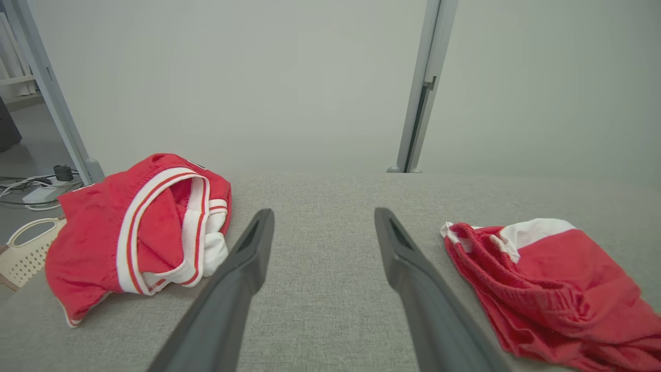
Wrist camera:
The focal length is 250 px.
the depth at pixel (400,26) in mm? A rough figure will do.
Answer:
601
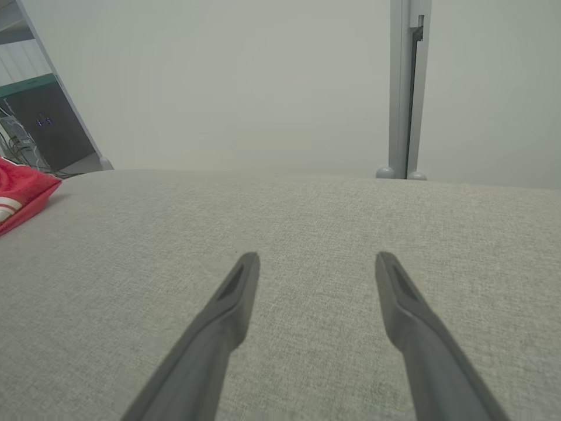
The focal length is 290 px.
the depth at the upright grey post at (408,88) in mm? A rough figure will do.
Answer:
523
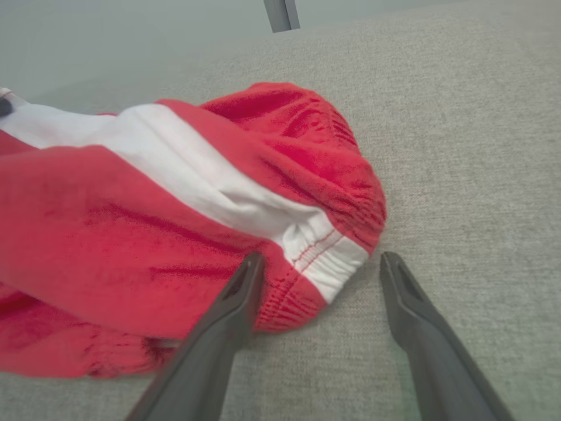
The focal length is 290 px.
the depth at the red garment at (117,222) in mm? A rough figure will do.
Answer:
104
